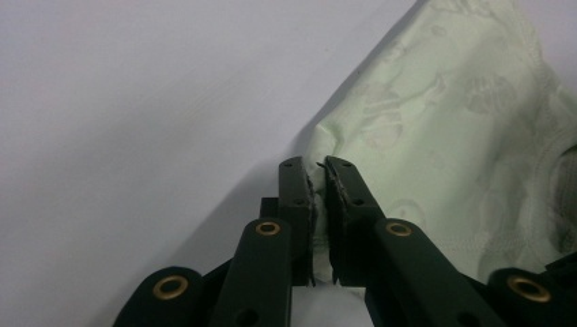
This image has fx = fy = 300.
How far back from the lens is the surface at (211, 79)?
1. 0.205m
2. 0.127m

2.

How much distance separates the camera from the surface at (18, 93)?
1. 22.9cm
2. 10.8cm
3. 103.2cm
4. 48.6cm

2.

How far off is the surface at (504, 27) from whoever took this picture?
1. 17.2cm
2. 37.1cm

1.

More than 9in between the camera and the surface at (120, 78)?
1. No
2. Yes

1.

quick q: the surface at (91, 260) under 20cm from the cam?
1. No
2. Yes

2.

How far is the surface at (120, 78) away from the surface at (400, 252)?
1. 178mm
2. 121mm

2.

